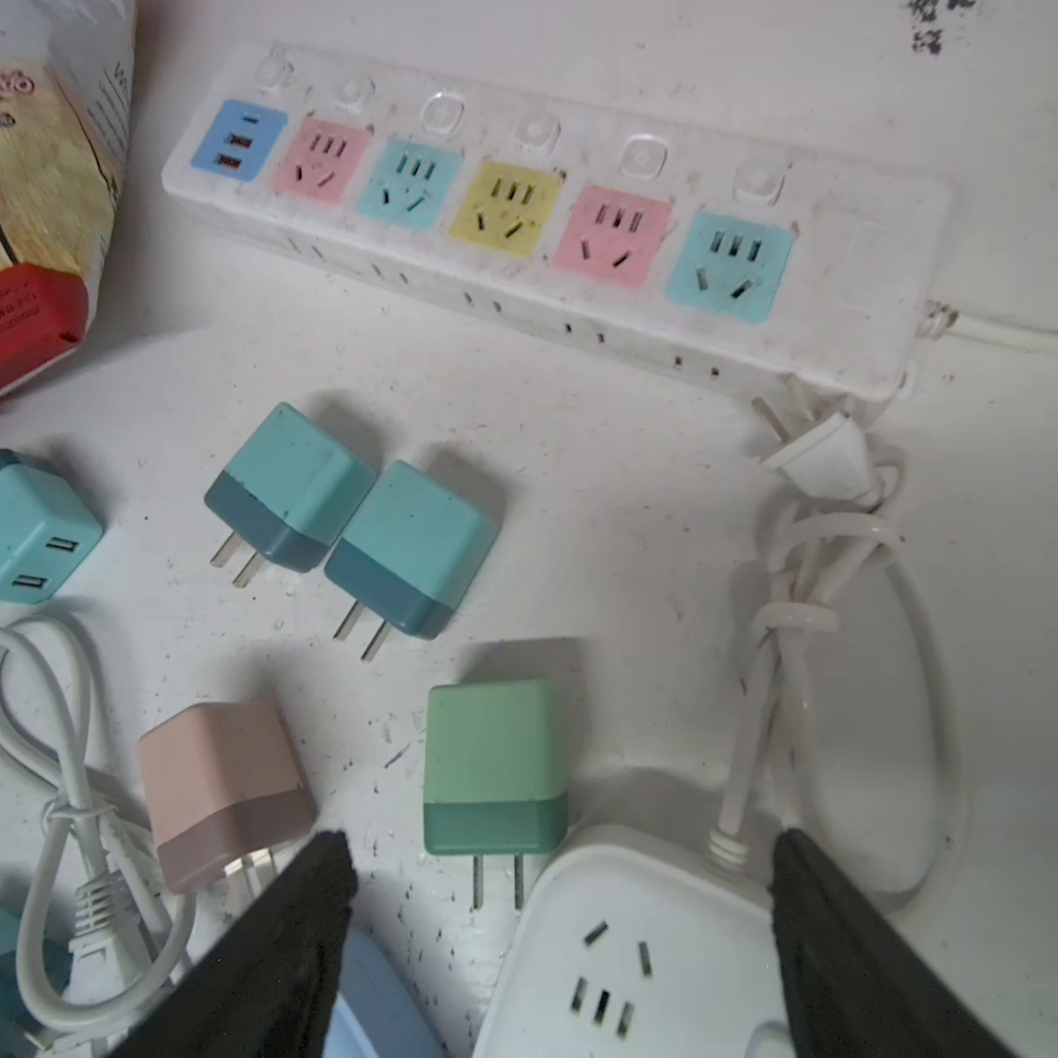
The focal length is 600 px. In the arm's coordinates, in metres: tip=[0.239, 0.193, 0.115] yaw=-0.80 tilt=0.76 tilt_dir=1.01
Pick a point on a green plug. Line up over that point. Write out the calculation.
Green plug: at (493, 768)
Going straight down, the gripper lands at: (625, 772)
Gap right in the picture ≈ -0.035 m
Gap up in the picture ≈ 0.004 m
Picture right, in the arm's axes = (cos(yaw), sin(yaw)) = (cos(-0.80), sin(-0.80)) = (0.697, -0.717)
Picture up, in the arm's axes = (-sin(yaw), cos(yaw)) = (0.717, 0.697)
Move = gap right × picture right + gap up × picture up = -0.035 × (0.697, -0.717) + 0.004 × (0.717, 0.697) = (-0.022, 0.028) m
Goal = tip + move = (0.239, 0.193) + (-0.022, 0.028) = (0.217, 0.221) m
Distance to move = √((-0.022)² + 0.028²) = 0.036 m
Lined up before the move (within 0.02 m)? 0.036 ≥ 0.02, so no
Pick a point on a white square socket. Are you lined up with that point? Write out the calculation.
White square socket: at (634, 962)
Going straight down, the gripper lands at: (625, 772)
Gap right in the picture ≈ 0.004 m
Gap up in the picture ≈ -0.040 m
Picture right, in the arm's axes = (cos(yaw), sin(yaw)) = (cos(-0.80), sin(-0.80)) = (0.697, -0.717)
Picture up, in the arm's axes = (-sin(yaw), cos(yaw)) = (0.717, 0.697)
Move = gap right × picture right + gap up × picture up = 0.004 × (0.697, -0.717) + (-0.040) × (0.717, 0.697) = (-0.026, -0.031) m
Goal = tip + move = (0.239, 0.193) + (-0.026, -0.031) = (0.213, 0.162) m
Distance to move = √((-0.026)² + (-0.031)²) = 0.040 m
Lined up (within 0.02 m)? 0.040 ≥ 0.02, so no
